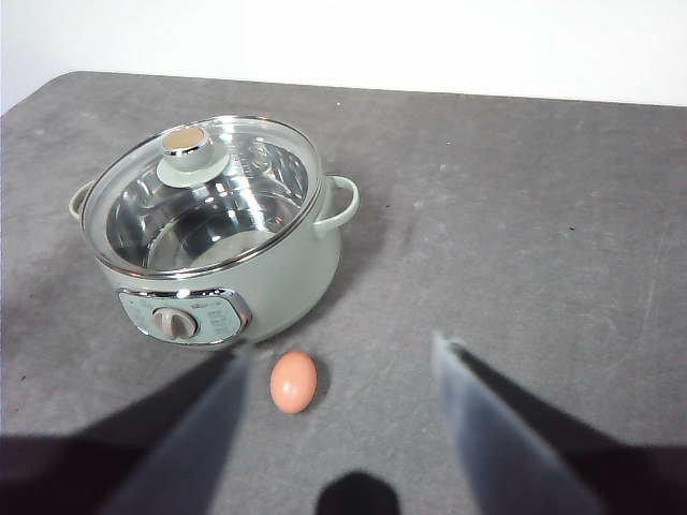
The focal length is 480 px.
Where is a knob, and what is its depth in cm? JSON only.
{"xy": [175, 322], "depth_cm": 42.9}
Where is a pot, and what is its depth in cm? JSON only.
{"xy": [210, 224], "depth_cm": 57.3}
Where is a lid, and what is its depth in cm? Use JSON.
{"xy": [213, 190], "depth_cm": 55.3}
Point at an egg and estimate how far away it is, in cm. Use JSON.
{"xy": [294, 376], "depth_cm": 44.0}
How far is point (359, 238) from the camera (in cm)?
59.5
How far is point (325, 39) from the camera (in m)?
0.80
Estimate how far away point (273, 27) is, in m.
0.81
